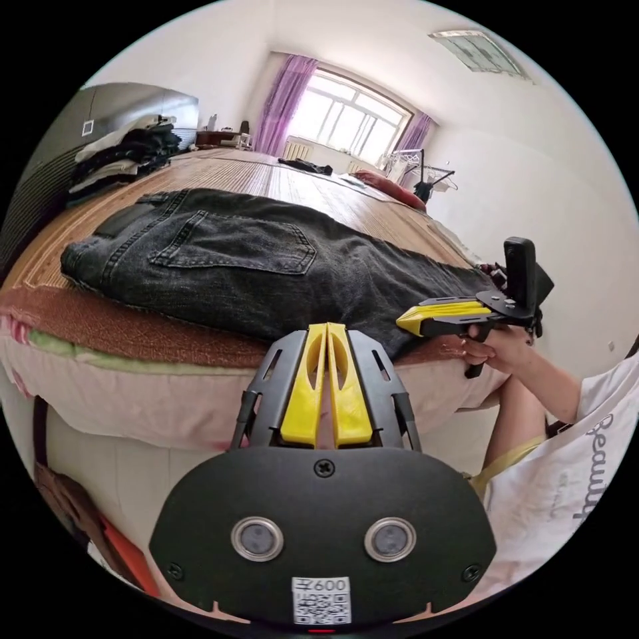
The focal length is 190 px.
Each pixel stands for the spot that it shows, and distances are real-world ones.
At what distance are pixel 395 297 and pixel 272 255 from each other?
0.960 ft

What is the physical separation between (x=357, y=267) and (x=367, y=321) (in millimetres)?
157

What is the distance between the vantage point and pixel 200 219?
1.052 feet

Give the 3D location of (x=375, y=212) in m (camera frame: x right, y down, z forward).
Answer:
(0.352, -0.750, 1.092)

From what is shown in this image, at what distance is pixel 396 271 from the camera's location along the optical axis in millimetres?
522

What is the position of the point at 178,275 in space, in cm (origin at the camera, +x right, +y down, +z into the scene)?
(-21.2, -7.4, 22.5)

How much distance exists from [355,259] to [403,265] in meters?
0.24

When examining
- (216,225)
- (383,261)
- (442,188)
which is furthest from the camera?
(442,188)

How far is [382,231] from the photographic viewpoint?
2.690ft

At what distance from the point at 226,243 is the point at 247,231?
0.07 meters

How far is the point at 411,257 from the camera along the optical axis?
0.67 m

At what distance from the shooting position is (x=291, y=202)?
2.234ft

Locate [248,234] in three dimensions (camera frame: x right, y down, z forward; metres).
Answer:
(-0.153, -0.188, 0.348)

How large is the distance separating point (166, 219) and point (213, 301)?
0.27 meters

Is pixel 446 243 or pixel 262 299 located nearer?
pixel 262 299

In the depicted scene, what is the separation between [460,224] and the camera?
3306 mm

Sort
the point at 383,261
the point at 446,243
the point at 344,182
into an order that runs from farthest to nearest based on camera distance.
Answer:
the point at 344,182 → the point at 446,243 → the point at 383,261

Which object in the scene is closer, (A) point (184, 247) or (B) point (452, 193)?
(A) point (184, 247)

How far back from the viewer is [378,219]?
973mm

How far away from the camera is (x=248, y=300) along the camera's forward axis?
26.3 centimetres

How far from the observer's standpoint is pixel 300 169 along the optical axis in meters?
1.45

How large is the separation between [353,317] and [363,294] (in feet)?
0.24

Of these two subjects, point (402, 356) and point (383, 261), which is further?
point (383, 261)
